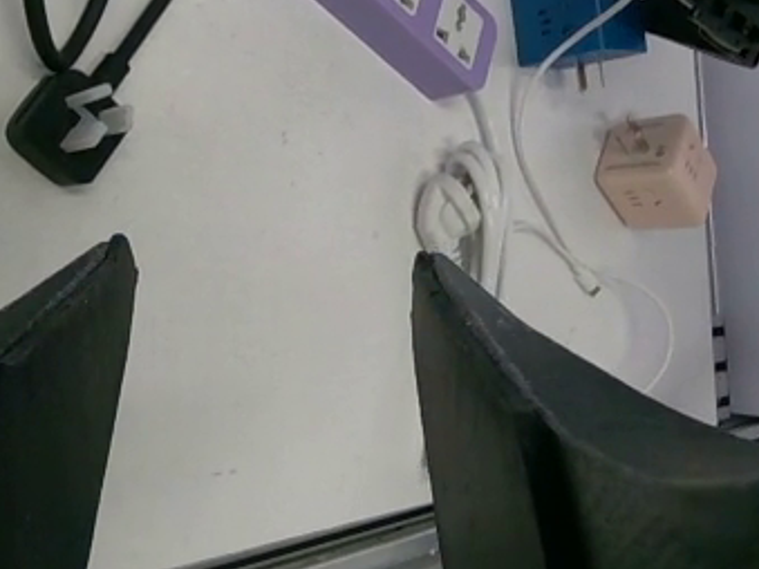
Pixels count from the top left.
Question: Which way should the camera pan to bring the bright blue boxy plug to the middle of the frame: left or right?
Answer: right

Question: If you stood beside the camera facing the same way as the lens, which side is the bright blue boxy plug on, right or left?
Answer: right

